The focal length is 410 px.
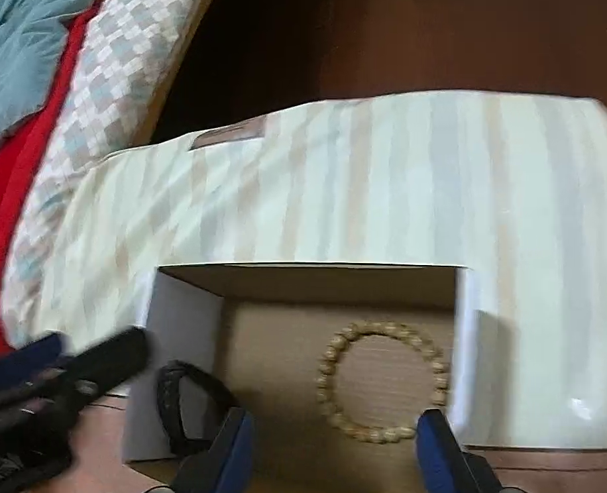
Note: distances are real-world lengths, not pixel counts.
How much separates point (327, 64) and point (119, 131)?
66.8 cm

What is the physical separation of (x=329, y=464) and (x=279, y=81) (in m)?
1.030

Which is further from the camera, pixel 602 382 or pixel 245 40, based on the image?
pixel 245 40

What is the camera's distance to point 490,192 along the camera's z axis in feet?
0.772

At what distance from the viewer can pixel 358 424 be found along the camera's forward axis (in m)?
0.219

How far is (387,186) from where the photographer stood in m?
0.269

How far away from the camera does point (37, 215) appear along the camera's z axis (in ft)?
1.465

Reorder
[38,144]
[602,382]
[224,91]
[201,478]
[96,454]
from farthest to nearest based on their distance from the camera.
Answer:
[224,91]
[38,144]
[96,454]
[602,382]
[201,478]

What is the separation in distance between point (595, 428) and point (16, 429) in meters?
0.251

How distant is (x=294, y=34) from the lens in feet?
3.699

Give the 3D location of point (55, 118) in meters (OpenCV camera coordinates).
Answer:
(-0.376, -0.209, 0.520)

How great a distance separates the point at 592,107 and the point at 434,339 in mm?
199

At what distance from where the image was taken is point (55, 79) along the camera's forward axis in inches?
21.73

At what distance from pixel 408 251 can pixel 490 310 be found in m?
0.063

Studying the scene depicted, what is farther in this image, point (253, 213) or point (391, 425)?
point (253, 213)

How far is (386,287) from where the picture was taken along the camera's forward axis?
0.656ft

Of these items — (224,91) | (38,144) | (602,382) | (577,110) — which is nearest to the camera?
(602,382)

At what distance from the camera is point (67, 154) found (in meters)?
0.486

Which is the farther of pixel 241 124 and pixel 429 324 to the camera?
pixel 241 124

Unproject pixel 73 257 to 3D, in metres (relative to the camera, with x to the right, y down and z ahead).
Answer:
(-0.255, 0.003, 0.403)

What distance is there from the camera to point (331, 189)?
287 mm

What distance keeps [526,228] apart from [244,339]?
196 millimetres

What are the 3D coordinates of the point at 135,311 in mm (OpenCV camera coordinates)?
(-139, 50, 315)
